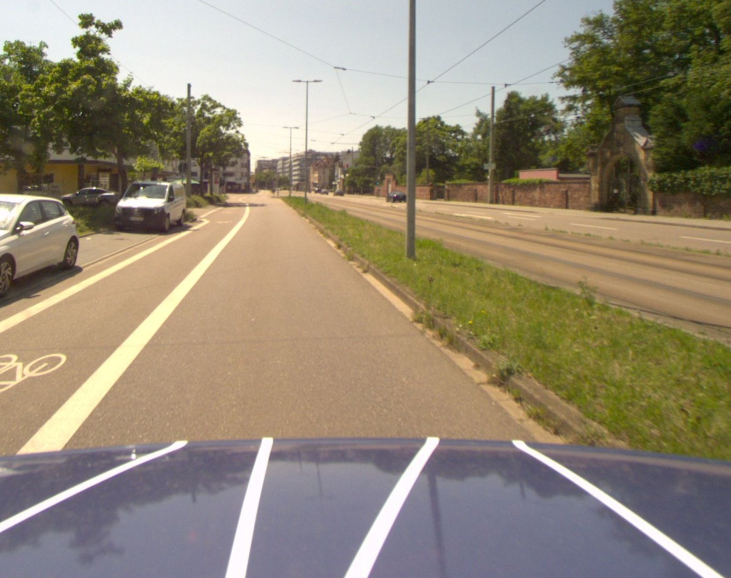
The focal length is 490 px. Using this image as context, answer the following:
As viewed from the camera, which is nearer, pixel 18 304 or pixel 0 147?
pixel 18 304

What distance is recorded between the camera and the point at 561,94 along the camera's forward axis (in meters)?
30.8

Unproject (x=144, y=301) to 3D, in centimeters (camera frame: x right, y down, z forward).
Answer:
(-343, 23, 716)

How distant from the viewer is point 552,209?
110ft

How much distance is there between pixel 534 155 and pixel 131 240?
77.3m

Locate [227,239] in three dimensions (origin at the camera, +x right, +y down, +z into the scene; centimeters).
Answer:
(-473, -160, 1587)

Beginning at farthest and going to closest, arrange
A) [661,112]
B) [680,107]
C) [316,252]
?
[661,112] > [680,107] > [316,252]

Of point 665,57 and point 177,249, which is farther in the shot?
point 665,57

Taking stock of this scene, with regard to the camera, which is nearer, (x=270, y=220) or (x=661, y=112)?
(x=270, y=220)

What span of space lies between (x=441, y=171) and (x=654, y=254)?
69570mm

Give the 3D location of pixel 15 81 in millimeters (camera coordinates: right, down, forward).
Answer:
(-17576, -10103, 20251)

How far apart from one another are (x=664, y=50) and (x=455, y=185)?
2651 cm

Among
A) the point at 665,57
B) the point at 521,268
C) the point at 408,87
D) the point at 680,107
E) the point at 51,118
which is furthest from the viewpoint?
the point at 665,57

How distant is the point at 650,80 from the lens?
105 ft

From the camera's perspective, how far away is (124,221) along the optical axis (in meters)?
15.9

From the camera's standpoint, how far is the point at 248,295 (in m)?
7.52

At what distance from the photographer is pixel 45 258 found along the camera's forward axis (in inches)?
300

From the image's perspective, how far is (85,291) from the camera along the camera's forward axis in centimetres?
768

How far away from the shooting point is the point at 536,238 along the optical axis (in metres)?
17.0

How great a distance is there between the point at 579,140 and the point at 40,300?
4054cm

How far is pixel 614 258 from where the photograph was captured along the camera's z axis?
519 inches

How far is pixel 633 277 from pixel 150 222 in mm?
13781

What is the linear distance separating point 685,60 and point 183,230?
32875 mm
